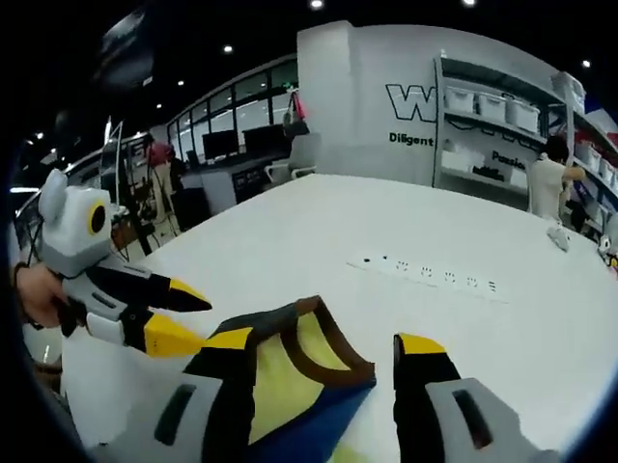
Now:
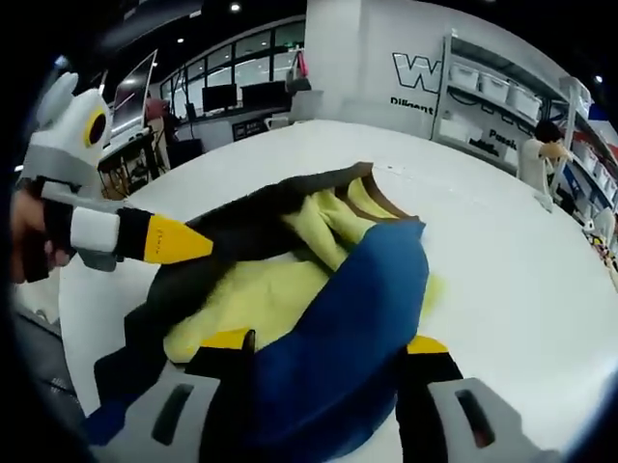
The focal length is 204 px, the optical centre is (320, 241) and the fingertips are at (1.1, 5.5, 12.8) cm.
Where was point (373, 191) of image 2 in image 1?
[328, 325]
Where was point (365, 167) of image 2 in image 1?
[308, 302]
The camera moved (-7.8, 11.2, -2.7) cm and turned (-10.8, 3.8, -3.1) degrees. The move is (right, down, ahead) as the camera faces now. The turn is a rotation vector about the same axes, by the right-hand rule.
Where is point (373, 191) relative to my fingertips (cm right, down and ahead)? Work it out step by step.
Match in image 1: (328, 325)
Lens distortion: small
With the camera's turn undone = (328, 325) rotated by (10.8, -3.8, 3.1) degrees = (311, 283)
Shift in y = 283 - 191 = 92 px
Pixels from centre = 283 - 241 = 42 px
Depth = (focal length * move down - pixels from centre * move ahead) / shift = (204 * 11.2 - 42 * (-2.7)) / 92 = (2284.8 - (-113.4)) / 92 = 2398.2 / 92 = 26.1 cm
Right of the camera: about 7.0 cm
Down from the camera: about -6.6 cm
Offset = (right, down, depth) - fingertips = (7.0, -6.6, 26.1) - (1.1, 5.5, 12.8) = (5.9, -12.1, 13.3) cm
Would the fingertips close on that exact spot? no
